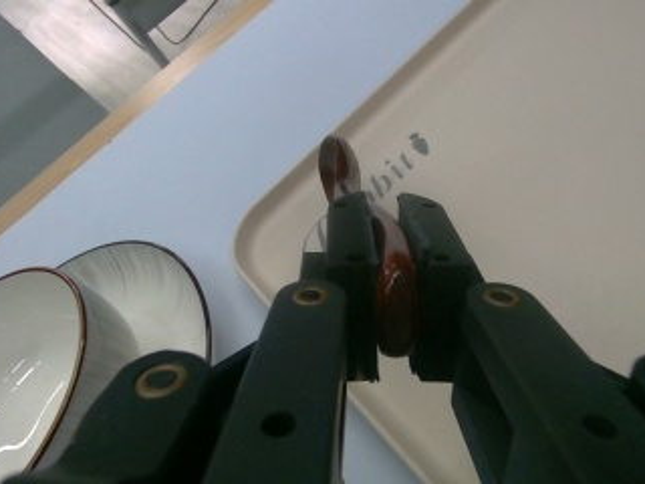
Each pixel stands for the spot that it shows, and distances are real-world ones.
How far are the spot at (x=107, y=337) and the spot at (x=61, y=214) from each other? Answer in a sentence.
Between the spot at (x=107, y=337) and the spot at (x=61, y=214), the distance is 24.5 cm.
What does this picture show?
A dark gripper holds a glossy reddish-brown object over a beige tray on a pale table, with white dishes off to the left.
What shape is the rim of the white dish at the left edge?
The part of its rim in view is curved, as on a round dish.
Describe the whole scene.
Two dark gripper fingers are closed on a shiny reddish-brown item above a beige tray with rounded corners and grey lettering. The tray sits on a pale bluish-white table with a wood-coloured edge, and white dishes with dark brown rims are at the left. Part of the floor can be seen beyond the table in the upper left.
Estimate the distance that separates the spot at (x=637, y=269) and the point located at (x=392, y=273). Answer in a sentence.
The estimated distance from the point located at (x=392, y=273) to the spot at (x=637, y=269) is 13.9 cm.
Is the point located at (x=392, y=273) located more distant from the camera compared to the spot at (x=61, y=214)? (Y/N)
N
